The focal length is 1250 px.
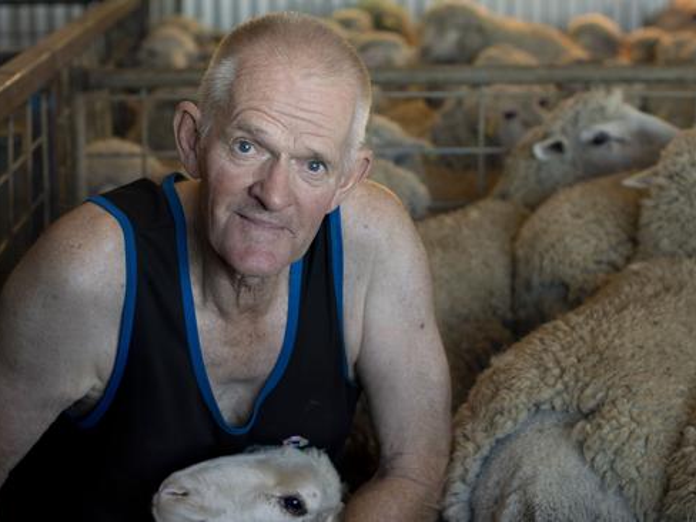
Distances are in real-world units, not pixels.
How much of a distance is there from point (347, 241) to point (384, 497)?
0.47 metres

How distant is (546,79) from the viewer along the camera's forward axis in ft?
14.0

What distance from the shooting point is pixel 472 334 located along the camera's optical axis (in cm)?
357

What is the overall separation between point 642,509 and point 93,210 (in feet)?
3.60

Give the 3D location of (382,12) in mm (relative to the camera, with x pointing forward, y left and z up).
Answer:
(11408, -319, 2273)

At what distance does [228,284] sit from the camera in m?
2.18

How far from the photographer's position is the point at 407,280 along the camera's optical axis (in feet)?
7.81

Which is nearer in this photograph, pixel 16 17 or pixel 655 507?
pixel 655 507

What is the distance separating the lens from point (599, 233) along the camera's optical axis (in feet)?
11.6

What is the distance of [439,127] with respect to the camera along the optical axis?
5.93 metres

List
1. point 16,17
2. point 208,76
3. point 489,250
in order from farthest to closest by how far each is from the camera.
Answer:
point 16,17 > point 489,250 > point 208,76

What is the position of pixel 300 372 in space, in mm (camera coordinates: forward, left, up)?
(2255, 86, -202)

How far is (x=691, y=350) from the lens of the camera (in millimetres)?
2539

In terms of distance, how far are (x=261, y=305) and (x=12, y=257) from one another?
4.66ft

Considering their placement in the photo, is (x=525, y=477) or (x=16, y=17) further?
(x=16, y=17)

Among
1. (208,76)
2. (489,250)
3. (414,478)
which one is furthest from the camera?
(489,250)

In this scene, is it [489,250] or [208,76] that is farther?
[489,250]

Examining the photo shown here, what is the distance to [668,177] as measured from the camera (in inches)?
130

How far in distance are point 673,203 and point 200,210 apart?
5.04 ft

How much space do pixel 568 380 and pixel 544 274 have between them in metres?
1.17

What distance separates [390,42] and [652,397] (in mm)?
6121

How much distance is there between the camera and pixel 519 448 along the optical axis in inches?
93.0

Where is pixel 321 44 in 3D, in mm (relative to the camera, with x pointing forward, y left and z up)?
(1918, 41, 332)
